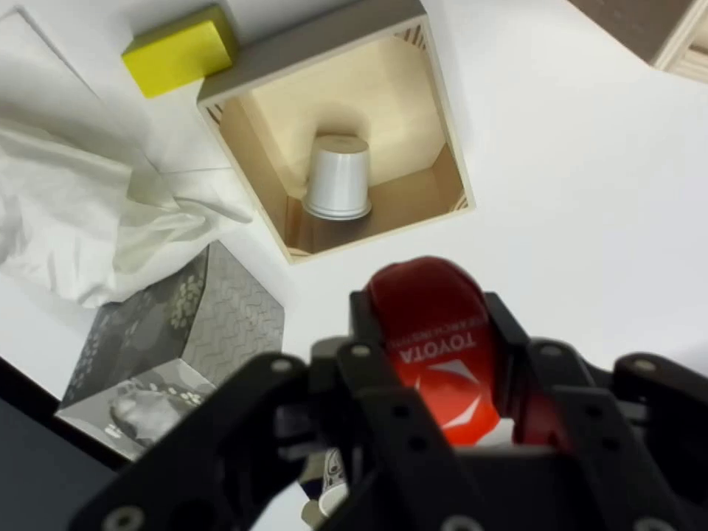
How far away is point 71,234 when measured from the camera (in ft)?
1.022

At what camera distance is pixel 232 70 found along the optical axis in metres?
0.306

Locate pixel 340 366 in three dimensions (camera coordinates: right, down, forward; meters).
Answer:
(-0.003, 0.023, 0.122)

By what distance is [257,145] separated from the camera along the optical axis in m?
0.360

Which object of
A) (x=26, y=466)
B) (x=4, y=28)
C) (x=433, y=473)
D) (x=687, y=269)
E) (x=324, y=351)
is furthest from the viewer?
(x=26, y=466)

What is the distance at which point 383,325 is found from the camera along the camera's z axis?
0.146 meters

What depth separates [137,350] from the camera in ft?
1.116

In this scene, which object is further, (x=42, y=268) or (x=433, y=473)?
(x=42, y=268)

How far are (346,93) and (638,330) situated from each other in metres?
0.361

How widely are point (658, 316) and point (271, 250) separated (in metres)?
0.357

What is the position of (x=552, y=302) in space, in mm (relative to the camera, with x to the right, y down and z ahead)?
(175, 33, 490)

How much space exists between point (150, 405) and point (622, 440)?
30.1 centimetres

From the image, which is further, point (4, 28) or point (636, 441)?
point (4, 28)

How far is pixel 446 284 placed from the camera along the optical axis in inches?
6.07

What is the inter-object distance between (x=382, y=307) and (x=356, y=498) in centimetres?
6.9

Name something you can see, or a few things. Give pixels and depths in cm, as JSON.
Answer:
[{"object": "tissue box", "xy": [231, 316], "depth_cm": 36.9}, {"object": "open wooden tray", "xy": [323, 49], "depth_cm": 28.4}, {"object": "yellow block", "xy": [181, 58], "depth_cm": 30.4}, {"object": "red ball", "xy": [437, 346], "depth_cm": 14.1}]

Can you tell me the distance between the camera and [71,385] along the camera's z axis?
0.350 metres

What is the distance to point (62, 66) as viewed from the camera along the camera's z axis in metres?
0.325
